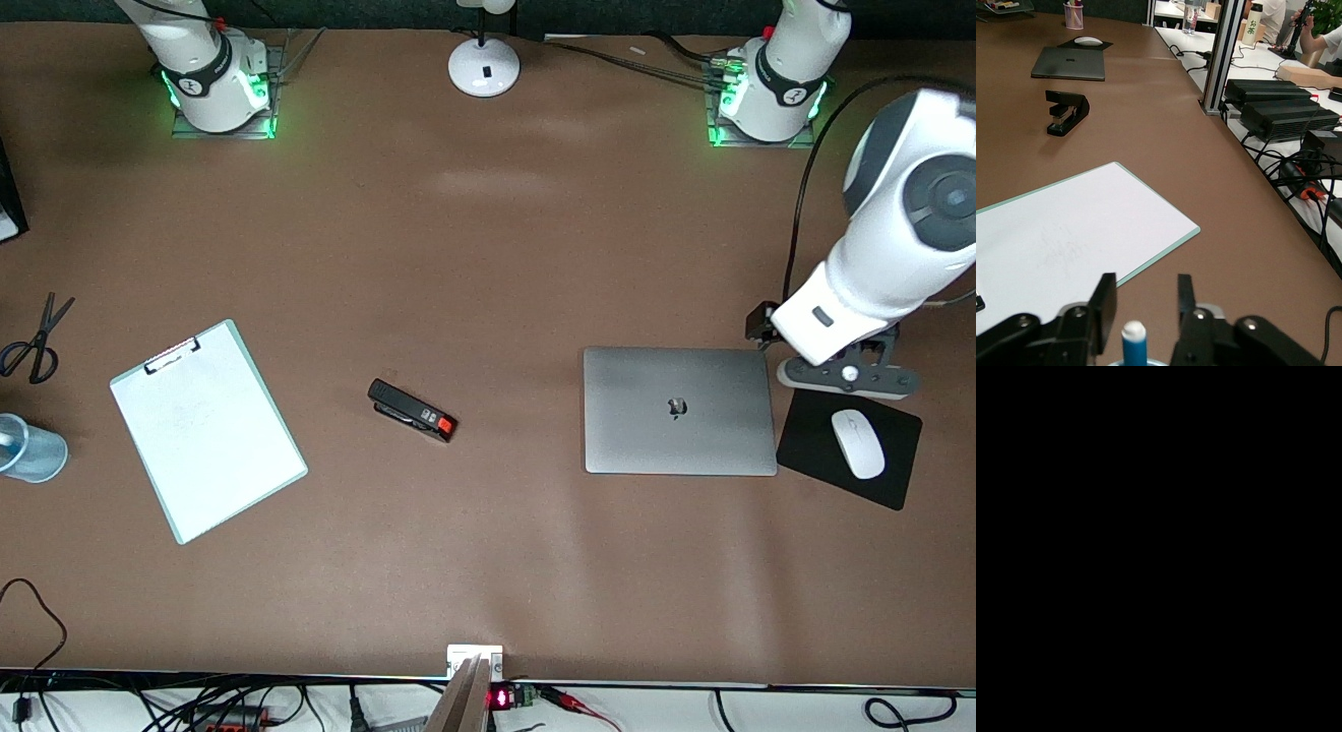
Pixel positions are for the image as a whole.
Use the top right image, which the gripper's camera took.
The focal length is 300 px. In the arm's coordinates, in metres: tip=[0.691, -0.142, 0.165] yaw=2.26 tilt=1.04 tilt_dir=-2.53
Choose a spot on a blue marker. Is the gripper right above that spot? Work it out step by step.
Blue marker: pixel (1134, 343)
Spot straight below the gripper: (1143, 323)
Error right in the image ≈ -0.005 m
Error up in the image ≈ -0.012 m
Image right, in the arm's axes = (cos(yaw), sin(yaw)) = (cos(2.26), sin(2.26)) = (-0.636, 0.772)
Image up, in the arm's axes = (-sin(yaw), cos(yaw)) = (-0.772, -0.636)
Move = error right × image right + error up × image up = -0.005 × (-0.636, 0.772) + (-0.012) × (-0.772, -0.636) = (0.012, 0.004) m
New position = tip + move = (0.691, -0.142) + (0.012, 0.004) = (0.703, -0.138) m
Distance to move = √(0.012² + 0.004²) = 0.013 m
Lined up (within 0.02 m)? 0.013 < 0.02, so yes
